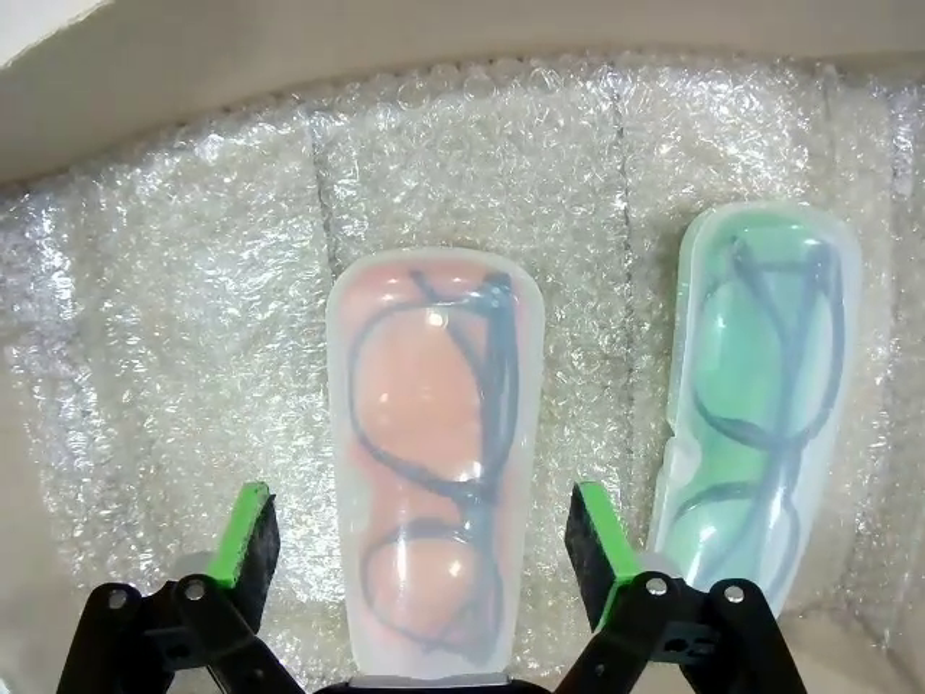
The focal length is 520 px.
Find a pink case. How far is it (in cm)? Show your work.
Location: (435, 450)
Opposite edges: (334, 468), (532, 462)
Span in the image = √((532 - 334)² + (468 - 462)²) = 198 px
Physical span ≈ 6.8 cm
Distance = focal length × physical span / span in the image = 520 × 6.8 / 198 = 17.9 cm
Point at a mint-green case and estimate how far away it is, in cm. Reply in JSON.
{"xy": [759, 392], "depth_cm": 14.0}
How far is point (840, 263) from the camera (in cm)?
13.7
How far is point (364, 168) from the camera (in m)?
0.149
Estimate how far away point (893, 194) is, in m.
0.139
